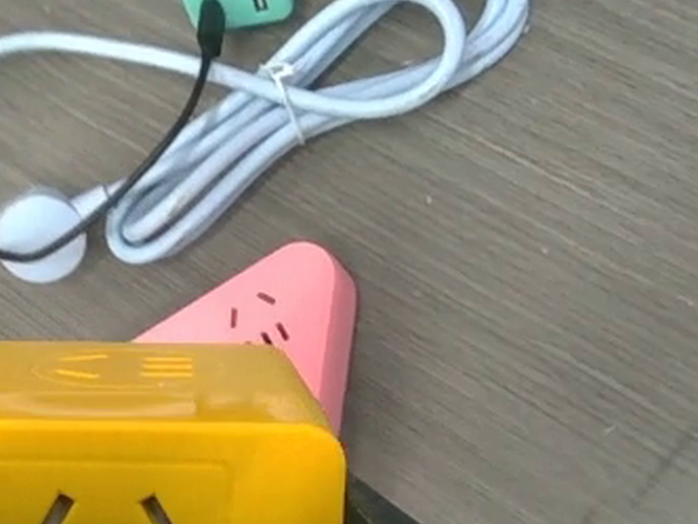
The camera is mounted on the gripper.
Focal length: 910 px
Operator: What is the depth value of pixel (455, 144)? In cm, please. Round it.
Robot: It's roughly 36 centimetres from the lens.
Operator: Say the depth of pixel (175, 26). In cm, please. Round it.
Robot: It's roughly 39 centimetres from the lens.
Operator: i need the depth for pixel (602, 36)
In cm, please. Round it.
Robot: Estimated at 36 centimetres.
